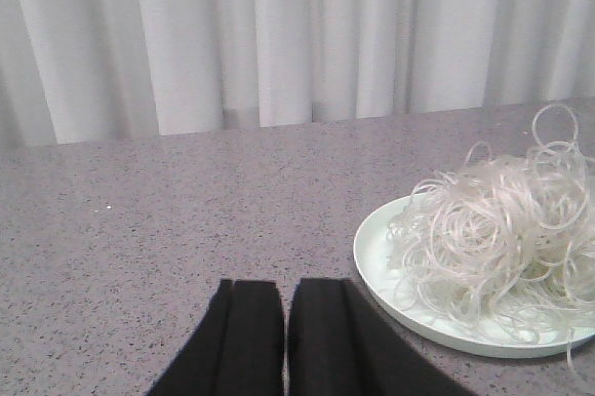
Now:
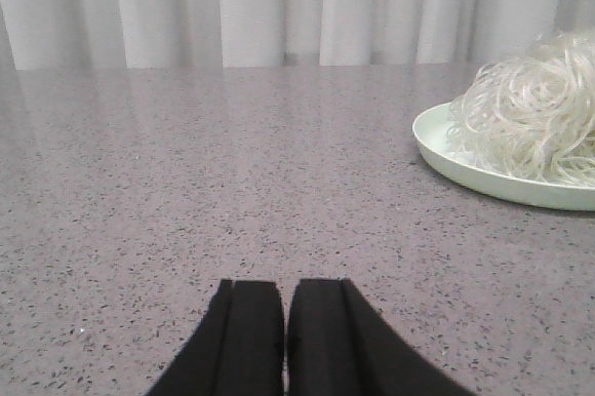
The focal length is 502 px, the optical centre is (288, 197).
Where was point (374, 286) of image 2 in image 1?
out of view
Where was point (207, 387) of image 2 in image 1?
on the gripper
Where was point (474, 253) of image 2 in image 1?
out of view
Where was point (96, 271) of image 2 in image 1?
out of view
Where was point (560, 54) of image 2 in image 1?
[488, 193]
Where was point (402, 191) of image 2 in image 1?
hidden
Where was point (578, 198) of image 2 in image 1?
[513, 353]
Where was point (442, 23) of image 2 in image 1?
[379, 77]
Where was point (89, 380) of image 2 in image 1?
out of view
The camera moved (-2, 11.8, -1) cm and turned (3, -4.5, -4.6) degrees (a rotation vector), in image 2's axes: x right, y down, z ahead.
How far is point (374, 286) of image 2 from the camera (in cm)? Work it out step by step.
Same point in image 1: out of view, so can't triangulate
Depth by eye ≈ 24.2 cm
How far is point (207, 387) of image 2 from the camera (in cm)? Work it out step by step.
Same point in image 1: it moves with the camera, so can't triangulate
Depth by eye ≈ 7.5 cm
